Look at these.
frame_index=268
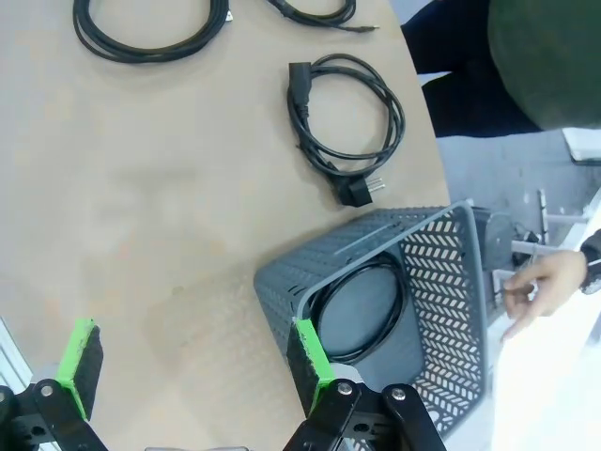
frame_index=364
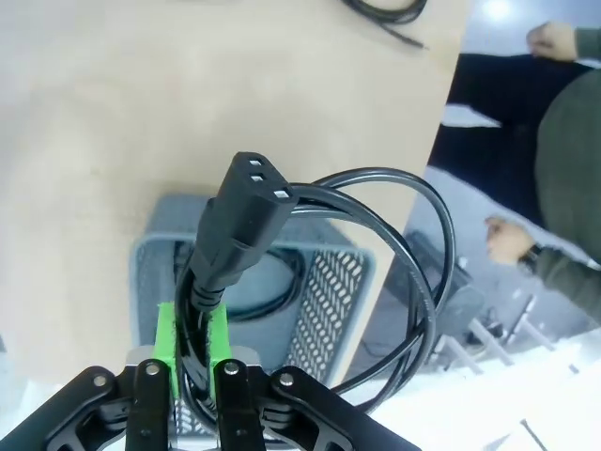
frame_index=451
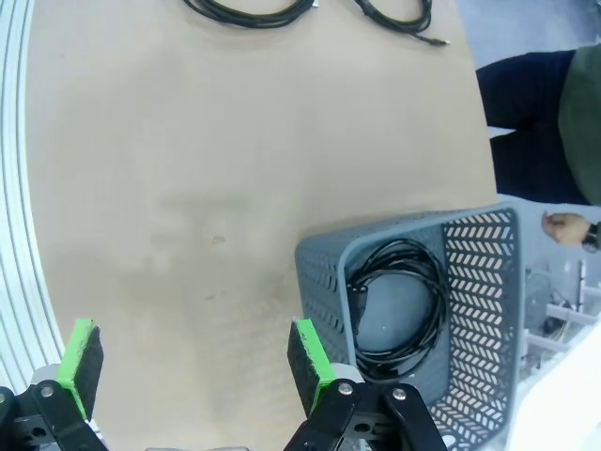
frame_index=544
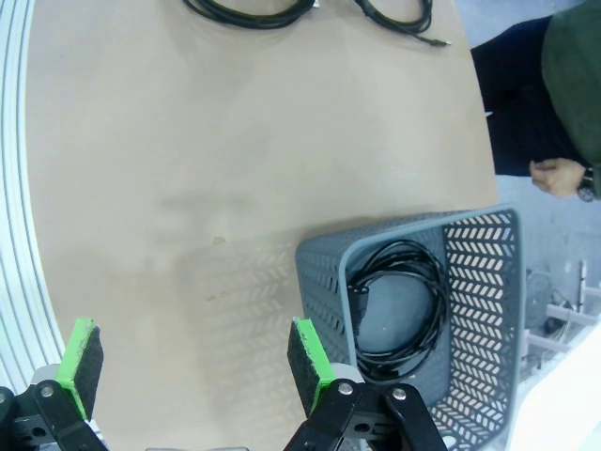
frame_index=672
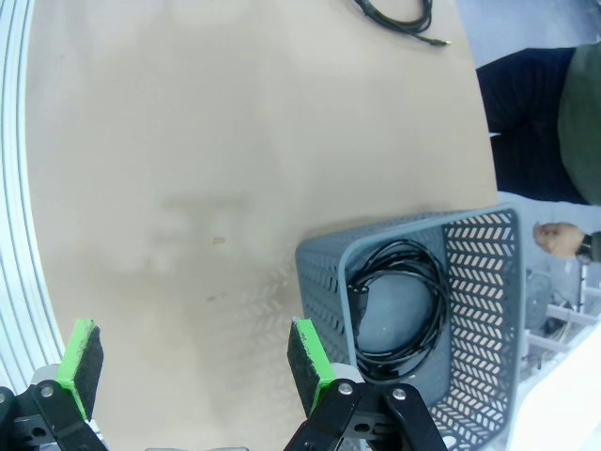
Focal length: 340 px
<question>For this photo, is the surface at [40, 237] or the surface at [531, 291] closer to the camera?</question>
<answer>the surface at [40, 237]</answer>
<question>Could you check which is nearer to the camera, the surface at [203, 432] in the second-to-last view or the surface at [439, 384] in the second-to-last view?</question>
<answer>the surface at [203, 432] in the second-to-last view</answer>
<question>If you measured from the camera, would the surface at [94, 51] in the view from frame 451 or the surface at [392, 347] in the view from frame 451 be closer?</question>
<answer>the surface at [94, 51] in the view from frame 451</answer>
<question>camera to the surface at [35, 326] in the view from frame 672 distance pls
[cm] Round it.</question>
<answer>26 centimetres</answer>
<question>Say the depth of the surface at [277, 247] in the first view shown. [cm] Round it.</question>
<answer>34 centimetres</answer>
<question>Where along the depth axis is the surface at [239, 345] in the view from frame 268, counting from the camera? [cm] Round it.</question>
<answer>35 centimetres</answer>
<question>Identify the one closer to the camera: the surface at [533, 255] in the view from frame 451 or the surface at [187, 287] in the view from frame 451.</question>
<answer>the surface at [187, 287] in the view from frame 451</answer>
